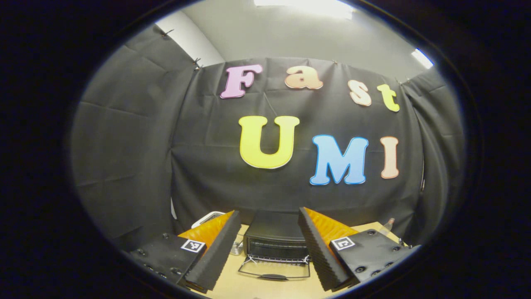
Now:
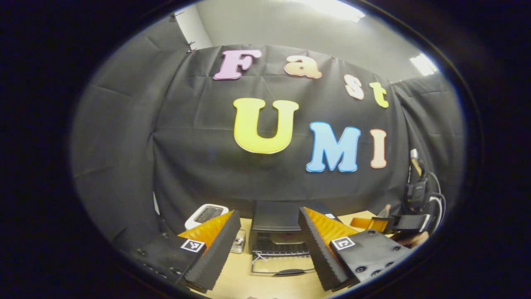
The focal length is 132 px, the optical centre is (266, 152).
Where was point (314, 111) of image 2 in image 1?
[317, 123]
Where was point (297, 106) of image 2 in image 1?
[298, 121]
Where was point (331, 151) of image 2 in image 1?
[336, 164]
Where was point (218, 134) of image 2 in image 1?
[227, 151]
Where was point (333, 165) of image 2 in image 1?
[338, 177]
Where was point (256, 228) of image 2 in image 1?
[249, 234]
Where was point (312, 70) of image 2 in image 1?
[312, 80]
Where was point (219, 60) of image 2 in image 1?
[224, 77]
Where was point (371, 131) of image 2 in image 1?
[381, 139]
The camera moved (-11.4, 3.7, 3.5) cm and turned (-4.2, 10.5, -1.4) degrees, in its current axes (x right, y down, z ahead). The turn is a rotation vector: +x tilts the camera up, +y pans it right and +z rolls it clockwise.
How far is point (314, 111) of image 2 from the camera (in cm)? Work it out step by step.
Same point in image 1: (317, 123)
Lens distortion: too large to triangulate
Depth ≈ 69.9 cm
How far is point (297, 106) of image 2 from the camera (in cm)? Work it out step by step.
Same point in image 1: (298, 121)
Lens distortion: too large to triangulate
Depth ≈ 69.0 cm
